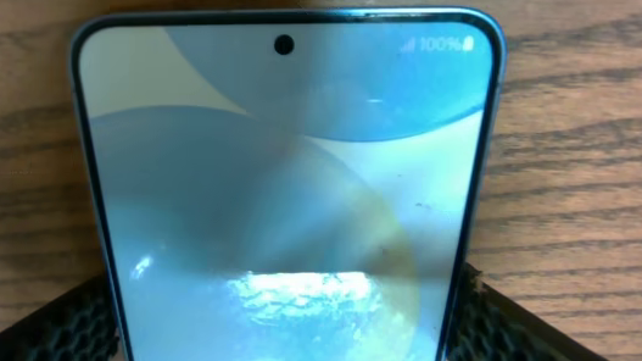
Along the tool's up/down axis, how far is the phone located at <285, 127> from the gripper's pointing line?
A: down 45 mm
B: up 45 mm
B
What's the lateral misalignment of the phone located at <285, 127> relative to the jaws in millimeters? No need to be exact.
right 4 mm
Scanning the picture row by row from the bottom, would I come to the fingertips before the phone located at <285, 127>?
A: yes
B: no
A
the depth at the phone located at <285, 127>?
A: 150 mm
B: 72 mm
B
